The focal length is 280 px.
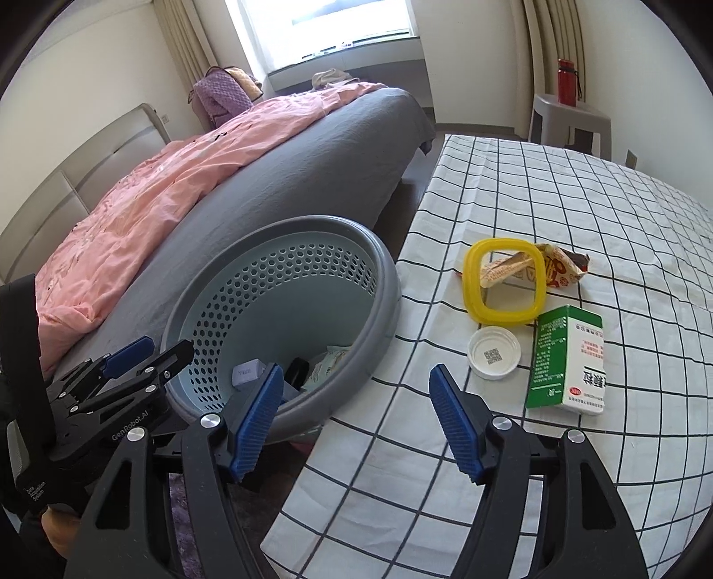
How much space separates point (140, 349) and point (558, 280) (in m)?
0.371

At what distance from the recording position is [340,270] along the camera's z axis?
35.5 cm

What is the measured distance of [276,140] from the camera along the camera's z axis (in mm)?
533

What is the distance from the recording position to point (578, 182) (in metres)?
0.292

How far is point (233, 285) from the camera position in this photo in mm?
350

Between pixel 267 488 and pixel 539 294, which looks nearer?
pixel 539 294

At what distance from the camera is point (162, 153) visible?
4.588 feet

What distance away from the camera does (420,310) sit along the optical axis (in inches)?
8.80

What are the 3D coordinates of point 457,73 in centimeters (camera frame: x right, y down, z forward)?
(66.4, -148.5, 125.7)

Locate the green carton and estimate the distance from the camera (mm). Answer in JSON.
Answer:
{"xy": [568, 360], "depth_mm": 134}

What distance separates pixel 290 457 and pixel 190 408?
41.8cm

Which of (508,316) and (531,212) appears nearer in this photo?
(508,316)

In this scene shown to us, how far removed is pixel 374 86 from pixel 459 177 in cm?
86.6

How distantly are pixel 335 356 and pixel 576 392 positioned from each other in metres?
0.374

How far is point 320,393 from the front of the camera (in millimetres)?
170

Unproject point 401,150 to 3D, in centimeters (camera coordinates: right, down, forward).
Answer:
(15.1, -50.3, 82.8)

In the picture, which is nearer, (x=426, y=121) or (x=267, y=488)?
(x=267, y=488)

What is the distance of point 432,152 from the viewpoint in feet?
4.738
